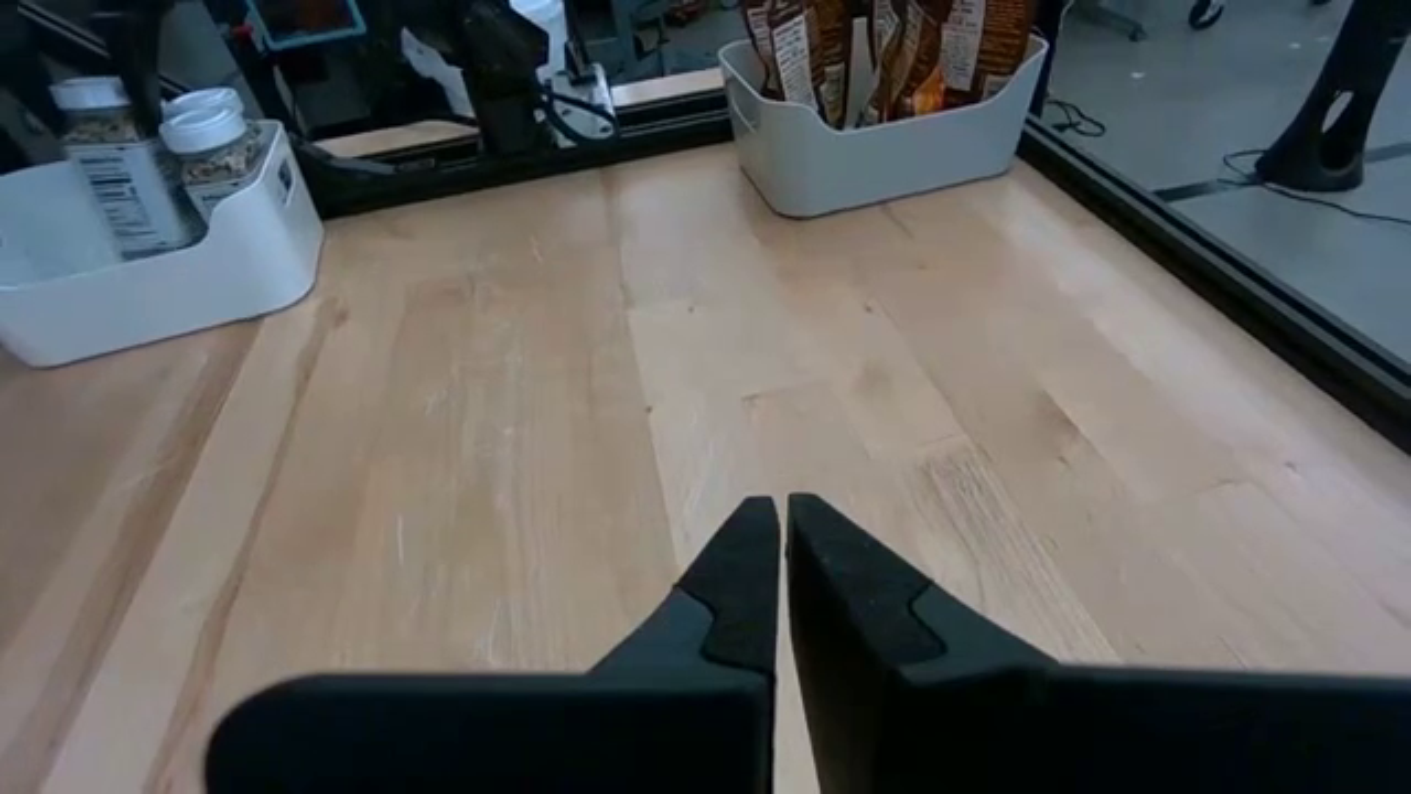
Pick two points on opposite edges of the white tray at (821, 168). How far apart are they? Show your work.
Real span ≈ 19.6 cm
Opposite edges: (732, 130), (1021, 124)
Apparent span = √((1021 - 732)² + (130 - 124)²) = 289 px
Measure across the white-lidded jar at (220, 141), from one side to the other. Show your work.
Real span ≈ 5.1 cm
Opposite edges: (182, 174), (246, 120)
Apparent span = √((246 - 182)² + (174 - 120)²) = 84 px
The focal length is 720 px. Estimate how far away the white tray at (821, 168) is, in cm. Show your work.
Distance from the camera = focal length × real span / apparent span = 720 × 19.6 / 289 = 48.8 cm
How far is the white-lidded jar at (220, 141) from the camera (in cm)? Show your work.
Distance from the camera = focal length × real span / apparent span = 720 × 5.1 / 84 = 43.7 cm
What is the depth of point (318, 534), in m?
0.322
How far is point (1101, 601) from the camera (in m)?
0.257
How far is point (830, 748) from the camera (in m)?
0.078
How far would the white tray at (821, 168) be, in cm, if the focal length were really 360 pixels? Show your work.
Distance from the camera = focal length × real span / apparent span = 360 × 19.6 / 289 = 24.4 cm
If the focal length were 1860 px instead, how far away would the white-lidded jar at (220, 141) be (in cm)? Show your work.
Distance from the camera = focal length × real span / apparent span = 1860 × 5.1 / 84 = 112.9 cm
